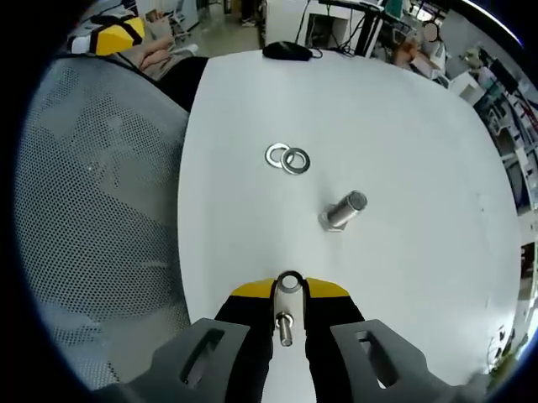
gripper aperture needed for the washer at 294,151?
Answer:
0.038 m
